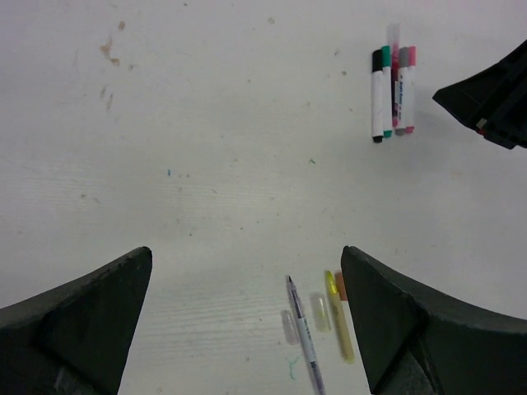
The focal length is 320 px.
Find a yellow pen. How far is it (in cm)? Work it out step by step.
Position in the image: (335, 304)
Endpoints: (328, 270), (350, 362)
Size in pixels = sqrt((350 - 328)^2 + (362 - 270)^2) = 95 px
True size ≈ 10.7 cm
Depth = focal length * true size / size in pixels = 320 * 10.7 / 95 = 36.0 cm
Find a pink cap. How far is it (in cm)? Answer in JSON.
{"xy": [410, 48], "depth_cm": 43.5}
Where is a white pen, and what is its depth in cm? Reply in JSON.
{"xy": [305, 335], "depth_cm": 34.4}
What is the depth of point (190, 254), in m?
0.312
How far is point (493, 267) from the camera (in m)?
0.461
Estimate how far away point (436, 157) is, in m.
0.441
